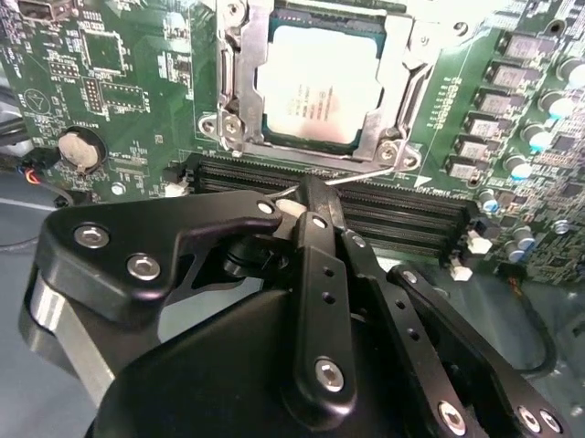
| the cpu span across | 5 centimeters. |
| camera depth of the green motherboard | 16 centimeters. |
